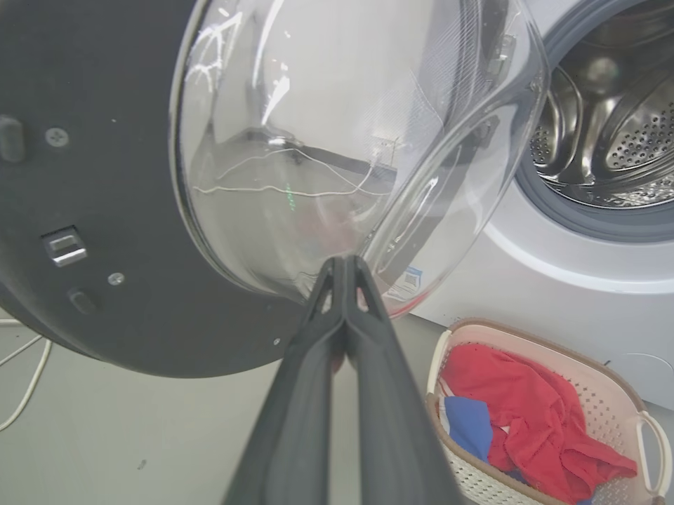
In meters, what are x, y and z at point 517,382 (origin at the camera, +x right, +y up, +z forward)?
(0.288, -0.209, 0.537)

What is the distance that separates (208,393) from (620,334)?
70.9 cm

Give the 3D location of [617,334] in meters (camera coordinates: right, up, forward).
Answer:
(0.470, -0.140, 0.544)

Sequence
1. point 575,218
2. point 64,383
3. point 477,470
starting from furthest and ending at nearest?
point 64,383 > point 575,218 > point 477,470

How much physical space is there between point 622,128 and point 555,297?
43.8 cm

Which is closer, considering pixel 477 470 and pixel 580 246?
pixel 477 470

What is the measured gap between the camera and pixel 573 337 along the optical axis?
0.584 metres

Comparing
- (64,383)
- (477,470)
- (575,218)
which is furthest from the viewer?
(64,383)

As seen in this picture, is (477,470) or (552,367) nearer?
(477,470)

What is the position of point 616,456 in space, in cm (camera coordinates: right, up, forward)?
(37.8, -27.9, 43.6)

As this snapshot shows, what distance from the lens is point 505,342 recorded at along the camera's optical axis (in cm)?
56.6

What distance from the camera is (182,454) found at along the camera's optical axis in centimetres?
54.3

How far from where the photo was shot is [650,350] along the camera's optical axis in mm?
534

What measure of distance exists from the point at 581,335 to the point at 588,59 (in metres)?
0.552

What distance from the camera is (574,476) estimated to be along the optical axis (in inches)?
17.37

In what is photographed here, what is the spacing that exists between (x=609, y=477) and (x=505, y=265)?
12.57 inches

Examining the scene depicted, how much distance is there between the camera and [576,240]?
50.1 centimetres

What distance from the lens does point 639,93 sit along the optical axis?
24.71 inches

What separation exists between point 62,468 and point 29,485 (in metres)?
0.043

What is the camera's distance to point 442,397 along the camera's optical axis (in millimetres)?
516

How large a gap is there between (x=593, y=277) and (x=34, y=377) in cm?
96.2

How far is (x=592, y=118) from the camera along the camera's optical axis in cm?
69.6

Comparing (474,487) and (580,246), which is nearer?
(474,487)
